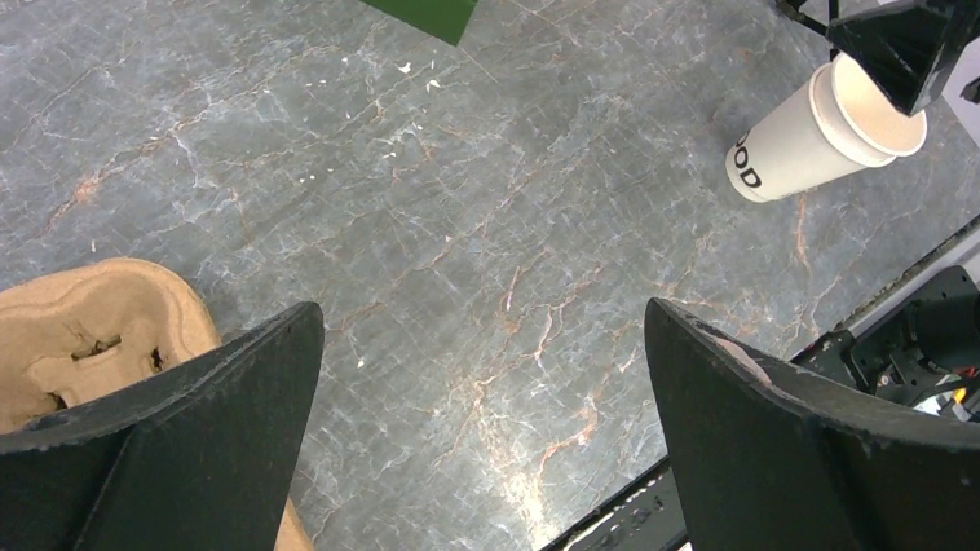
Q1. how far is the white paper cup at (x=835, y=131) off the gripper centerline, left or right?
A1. right: 9.9 in

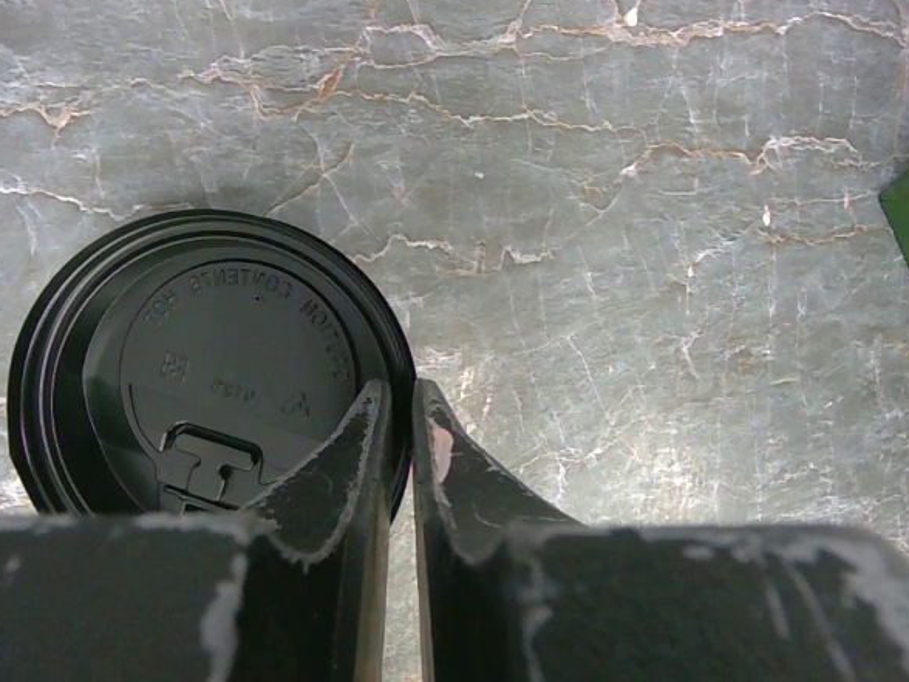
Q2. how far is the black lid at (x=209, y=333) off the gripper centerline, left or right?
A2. left: 1.7 in

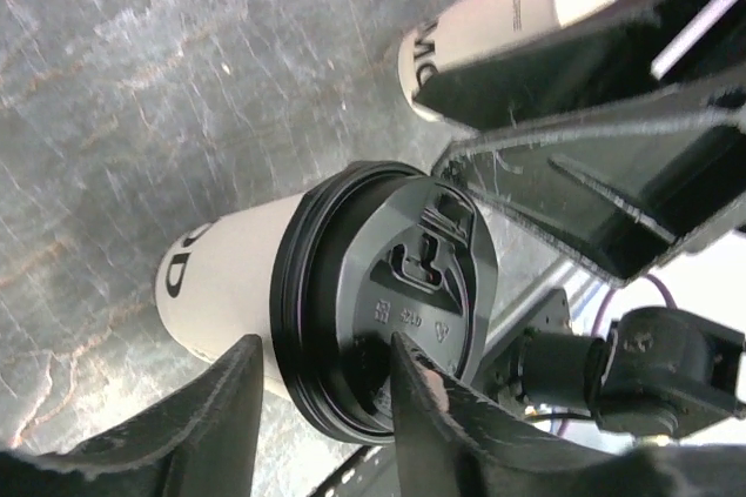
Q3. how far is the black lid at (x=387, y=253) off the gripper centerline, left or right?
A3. right: 0.7 in

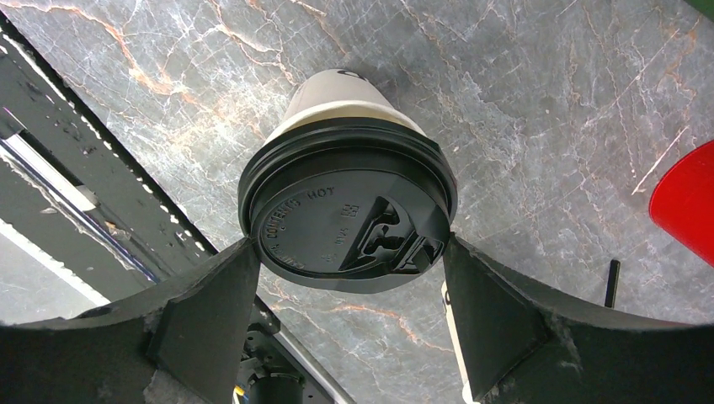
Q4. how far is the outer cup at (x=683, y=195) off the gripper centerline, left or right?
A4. right: 11.2 in

